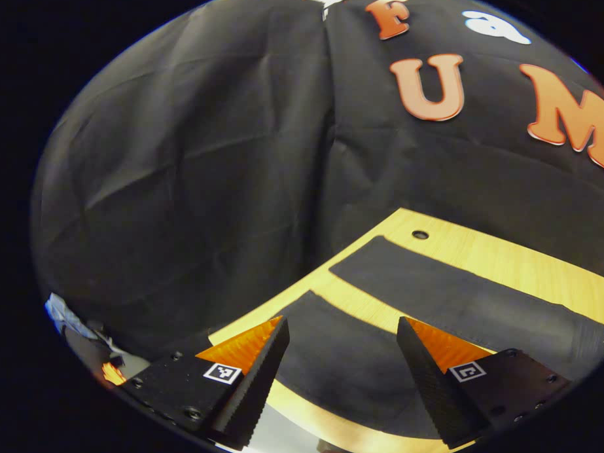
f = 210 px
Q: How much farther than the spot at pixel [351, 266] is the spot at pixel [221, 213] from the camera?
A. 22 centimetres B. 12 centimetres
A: A
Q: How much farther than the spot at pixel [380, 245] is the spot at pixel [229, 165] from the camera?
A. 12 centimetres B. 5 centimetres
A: A
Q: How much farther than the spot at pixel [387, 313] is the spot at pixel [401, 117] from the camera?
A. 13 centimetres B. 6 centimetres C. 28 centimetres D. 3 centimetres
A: C
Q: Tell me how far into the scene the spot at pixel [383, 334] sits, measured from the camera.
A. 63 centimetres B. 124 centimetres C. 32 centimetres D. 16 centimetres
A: C
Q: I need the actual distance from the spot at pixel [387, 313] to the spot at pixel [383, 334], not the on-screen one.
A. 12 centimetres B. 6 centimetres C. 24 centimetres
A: B
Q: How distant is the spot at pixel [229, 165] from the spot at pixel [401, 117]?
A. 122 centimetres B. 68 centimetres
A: B
